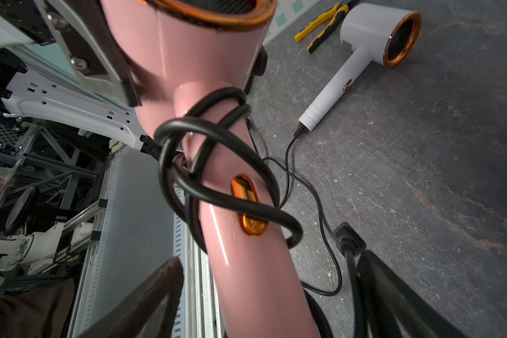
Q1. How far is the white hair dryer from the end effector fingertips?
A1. 376 mm.

